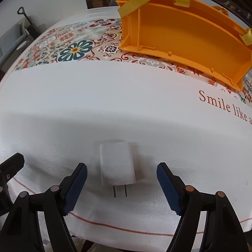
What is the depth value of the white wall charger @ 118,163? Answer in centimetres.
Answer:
12.0
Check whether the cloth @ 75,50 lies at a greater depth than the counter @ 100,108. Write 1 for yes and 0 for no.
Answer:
1
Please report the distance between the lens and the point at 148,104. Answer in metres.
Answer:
0.169
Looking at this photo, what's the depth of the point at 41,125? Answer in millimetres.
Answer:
162
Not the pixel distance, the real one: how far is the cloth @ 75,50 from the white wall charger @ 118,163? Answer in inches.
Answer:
10.8
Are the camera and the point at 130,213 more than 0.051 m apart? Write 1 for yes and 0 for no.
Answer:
1
